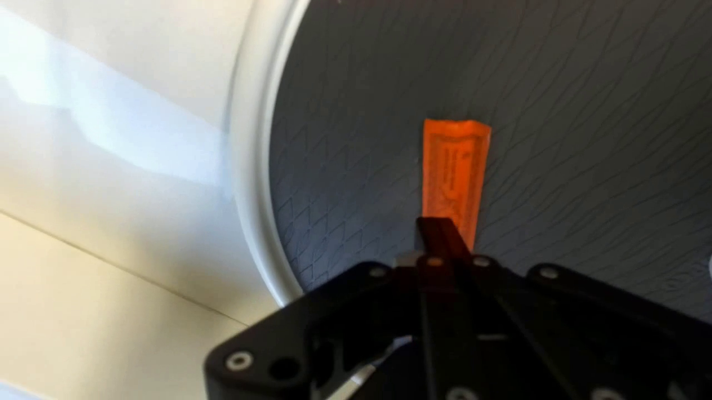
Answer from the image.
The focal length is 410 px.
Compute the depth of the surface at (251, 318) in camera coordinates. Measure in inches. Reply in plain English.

Measured from the camera, the surface at (251, 318) is 13.4 inches away.

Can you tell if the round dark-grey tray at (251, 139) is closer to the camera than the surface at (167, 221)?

yes

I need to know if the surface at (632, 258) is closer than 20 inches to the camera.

yes

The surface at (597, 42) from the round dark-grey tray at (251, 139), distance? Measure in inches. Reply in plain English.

Measured point to point, the surface at (597, 42) and the round dark-grey tray at (251, 139) are 5.6 inches apart.

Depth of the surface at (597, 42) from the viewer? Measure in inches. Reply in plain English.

Looking through the camera, the surface at (597, 42) is about 5.5 inches away.

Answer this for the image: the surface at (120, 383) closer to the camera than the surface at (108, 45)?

no

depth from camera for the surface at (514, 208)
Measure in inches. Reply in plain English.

The surface at (514, 208) has a depth from the camera of 7.4 inches.

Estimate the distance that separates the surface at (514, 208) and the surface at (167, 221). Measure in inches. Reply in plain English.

Measured point to point, the surface at (514, 208) and the surface at (167, 221) are 8.7 inches apart.

